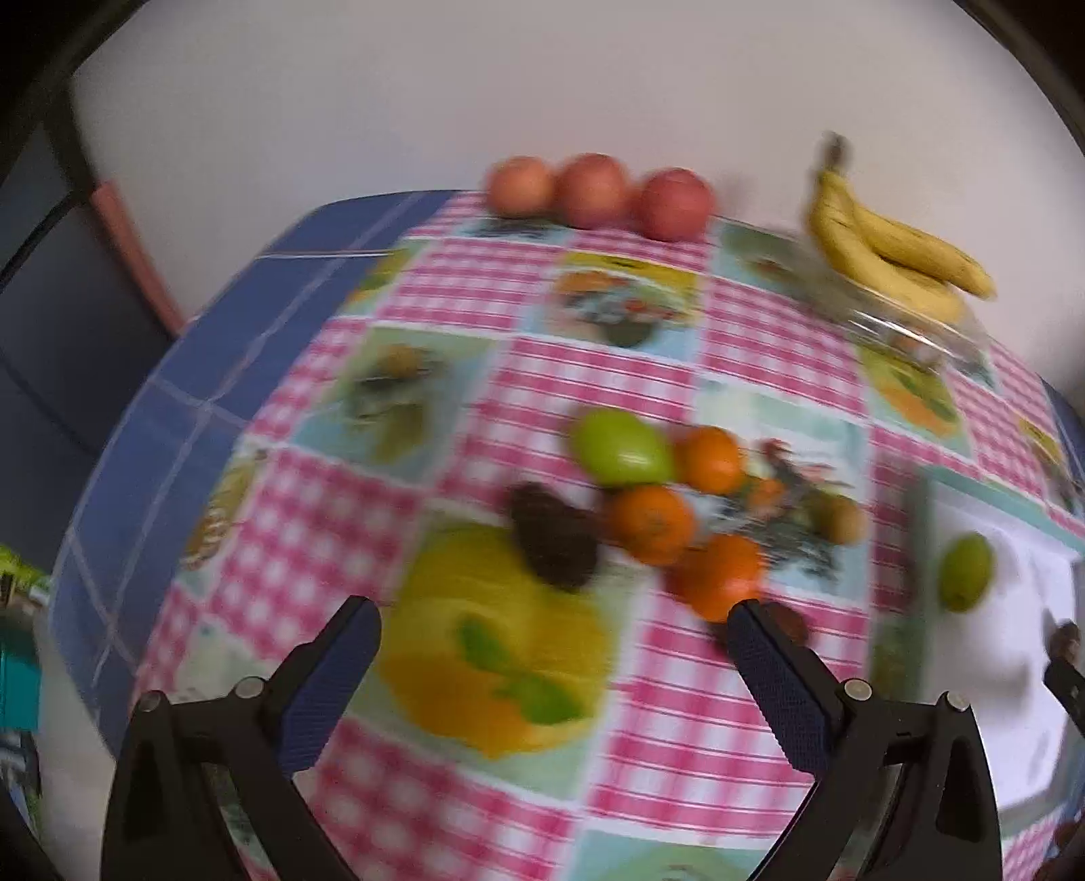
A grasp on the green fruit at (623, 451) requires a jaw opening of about 5 cm.
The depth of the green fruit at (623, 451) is 19 cm.
